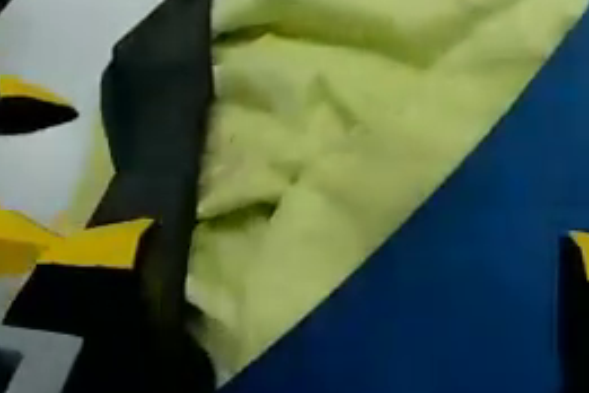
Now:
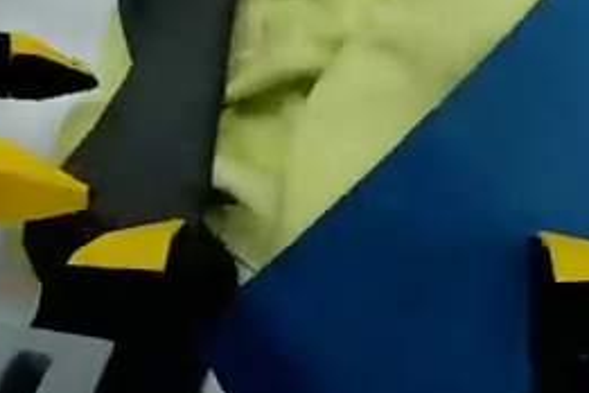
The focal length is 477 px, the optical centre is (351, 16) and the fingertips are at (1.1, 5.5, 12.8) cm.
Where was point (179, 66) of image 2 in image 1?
[158, 170]
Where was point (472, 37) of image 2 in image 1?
[427, 164]
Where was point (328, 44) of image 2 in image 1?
[289, 168]
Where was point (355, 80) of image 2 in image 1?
[313, 209]
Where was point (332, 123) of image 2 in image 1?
[292, 252]
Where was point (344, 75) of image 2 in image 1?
[302, 203]
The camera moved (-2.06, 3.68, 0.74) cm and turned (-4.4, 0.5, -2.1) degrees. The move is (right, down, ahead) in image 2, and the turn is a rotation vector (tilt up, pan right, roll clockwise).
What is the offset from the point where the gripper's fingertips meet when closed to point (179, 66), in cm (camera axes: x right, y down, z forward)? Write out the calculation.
Same point in image 1: (158, 170)
Lens distortion: too large to triangulate
Estimated depth ≈ 20.8 cm
Right of the camera ≈ -7.9 cm
Down from the camera ≈ 2.3 cm
From the fingertips = (right, down, depth) − fingertips = (-7.9, 2.3, 20.8) − (1.1, 5.5, 12.8) = (-9.0, -3.2, 8.0) cm
If I closed now, would that point be between the fingertips? no
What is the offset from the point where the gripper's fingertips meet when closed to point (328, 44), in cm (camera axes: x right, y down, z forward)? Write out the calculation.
Same point in image 1: (289, 168)
Lens distortion: too large to triangulate
Estimated depth ≈ 18.0 cm
Right of the camera = (x − centre x) × depth ÷ focal length = (328 − 351) × 18.0 ÷ 477 = -0.9 cm
Down from the camera = (y − centre y) × depth ÷ focal length = (44 − 16) × 18.0 ÷ 477 = 1.1 cm
From the fingertips = (right, down, depth) − fingertips = (-0.9, 1.1, 18.0) − (1.1, 5.5, 12.8) = (-2.0, -4.4, 5.2) cm
If I closed now, would that point be between the fingertips? no
